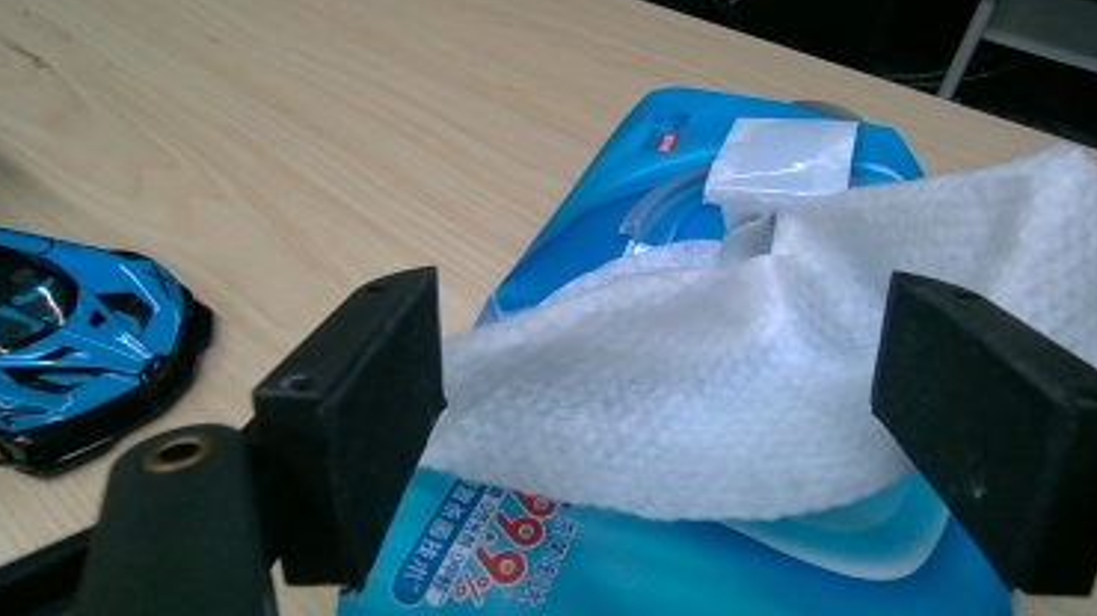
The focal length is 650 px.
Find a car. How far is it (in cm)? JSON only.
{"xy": [87, 324], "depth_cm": 19.3}
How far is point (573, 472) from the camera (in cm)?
11.6
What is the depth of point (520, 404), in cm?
11.7
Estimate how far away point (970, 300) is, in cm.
8.4
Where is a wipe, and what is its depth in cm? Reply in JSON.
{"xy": [659, 401], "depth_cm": 12.1}
